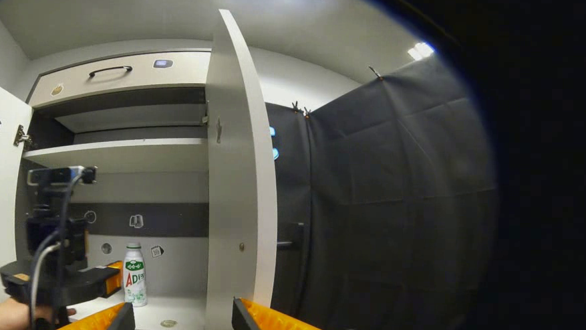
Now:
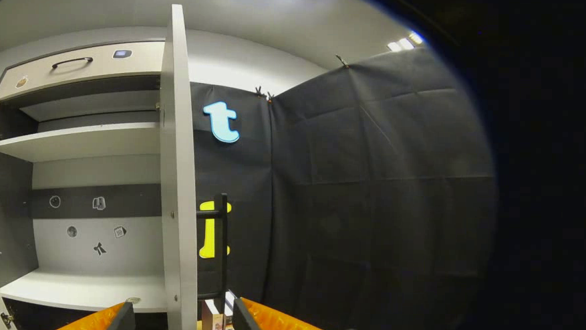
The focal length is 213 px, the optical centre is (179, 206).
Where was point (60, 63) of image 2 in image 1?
[97, 71]
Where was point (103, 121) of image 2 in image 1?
[143, 136]
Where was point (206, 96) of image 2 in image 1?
hidden
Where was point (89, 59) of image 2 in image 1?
[128, 68]
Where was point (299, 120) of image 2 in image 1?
[337, 136]
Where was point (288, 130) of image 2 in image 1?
[327, 147]
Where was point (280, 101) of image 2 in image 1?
[318, 117]
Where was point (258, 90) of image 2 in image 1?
[295, 105]
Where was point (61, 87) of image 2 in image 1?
[100, 97]
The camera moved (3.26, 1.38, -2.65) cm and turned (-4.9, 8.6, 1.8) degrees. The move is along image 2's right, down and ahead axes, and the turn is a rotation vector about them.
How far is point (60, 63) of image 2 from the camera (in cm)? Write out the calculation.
Same point in image 1: (97, 71)
Lens distortion: too large to triangulate
Depth by eye ~ 37.1 cm
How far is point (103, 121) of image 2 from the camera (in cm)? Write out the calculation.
Same point in image 1: (143, 136)
Lens distortion: too large to triangulate
Depth by eye ~ 65.1 cm
